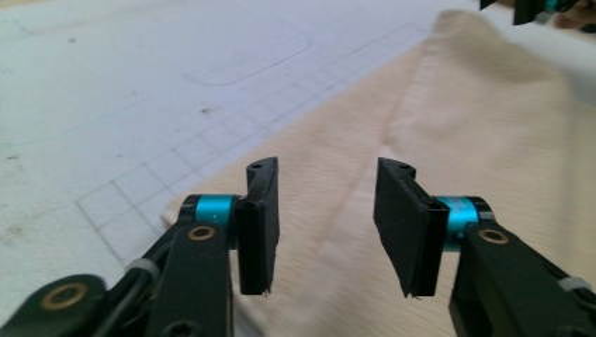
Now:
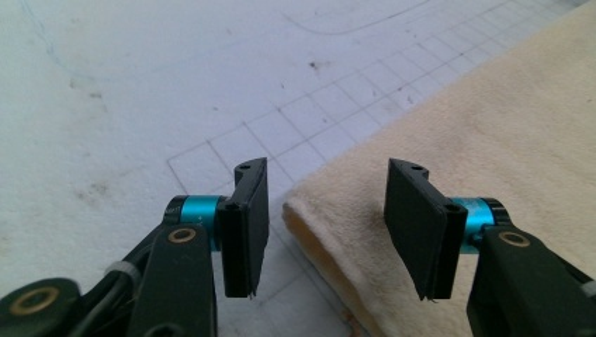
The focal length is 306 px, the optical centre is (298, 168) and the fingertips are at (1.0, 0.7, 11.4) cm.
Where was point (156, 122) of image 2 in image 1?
[67, 172]
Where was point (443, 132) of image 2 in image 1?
[291, 148]
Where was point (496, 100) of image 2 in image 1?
[341, 120]
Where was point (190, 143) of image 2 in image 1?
[97, 185]
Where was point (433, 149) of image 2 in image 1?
[286, 161]
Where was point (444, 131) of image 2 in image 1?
[292, 147]
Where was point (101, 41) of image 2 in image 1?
[18, 112]
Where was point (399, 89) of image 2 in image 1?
[275, 121]
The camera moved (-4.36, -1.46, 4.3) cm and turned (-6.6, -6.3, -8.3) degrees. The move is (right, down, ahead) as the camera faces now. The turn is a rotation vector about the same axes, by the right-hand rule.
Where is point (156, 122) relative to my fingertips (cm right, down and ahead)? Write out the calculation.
Same point in image 1: (67, 172)
Lens distortion: small
Corrected for the turn = (67, 172) rotated by (6.6, 6.3, 8.3) degrees = (118, 109)
Shift in x = 118 - 156 = -38 px
Pixels from centre = 118 - 298 = -180 px
Depth = (focal length * move right - pixels from centre * move ahead) / shift = (306 * (-4.36) - (-180) * 4.3) / (-38) = (-1334.16 - (-774)) / (-38) = -560.16 / (-38) = 14.7 cm
Right of the camera = (x - centre x) * depth / focal length = (156 - 298) * 14.7 / 306 = -6.8 cm
Down from the camera = (y - centre y) * depth / focal length = (122 - 168) * 14.7 / 306 = -2.2 cm
From the fingertips = (right, down, depth) - fingertips = (-6.8, -2.2, 14.7) - (1.0, 0.7, 11.4) = (-7.8, -2.9, 3.3) cm
Is that point where the fingertips would close? no
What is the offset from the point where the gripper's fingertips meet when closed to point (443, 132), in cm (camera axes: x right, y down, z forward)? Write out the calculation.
Same point in image 1: (291, 148)
Lens distortion: small
Corrected for the turn = (291, 148) rotated by (6.6, 6.3, 8.3) degrees = (330, 114)
Shift in x = 330 - 443 = -113 px
Pixels from centre = 330 - 298 = 32 px
Depth = (focal length * move right - pixels from centre * move ahead) / shift = (306 * (-4.36) - 32 * 4.3) / (-113) = (-1334.16 - 137.6) / (-113) = -1471.76 / (-113) = 13.0 cm
Right of the camera = (x - centre x) * depth / focal length = (443 - 298) * 13.0 / 306 = 6.2 cm
Down from the camera = (y - centre y) * depth / focal length = (132 - 168) * 13.0 / 306 = -1.5 cm
From the fingertips = (right, down, depth) - fingertips = (6.2, -1.5, 13.0) - (1.0, 0.7, 11.4) = (5.2, -2.2, 1.6) cm
Is that point where the fingertips would close? no
